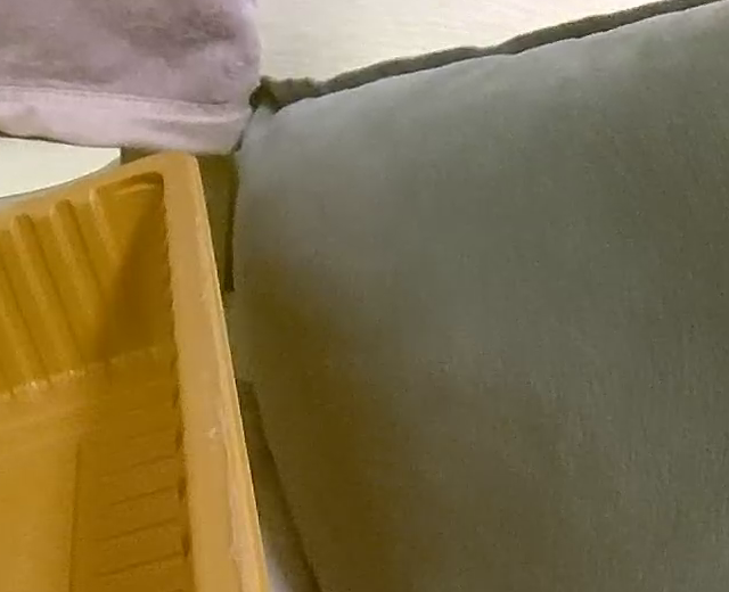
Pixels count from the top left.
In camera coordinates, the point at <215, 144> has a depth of 39.7 cm.
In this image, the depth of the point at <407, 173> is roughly 26.1 cm.
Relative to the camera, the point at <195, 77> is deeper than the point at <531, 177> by 16.0 cm.
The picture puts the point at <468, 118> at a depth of 25.4 cm.
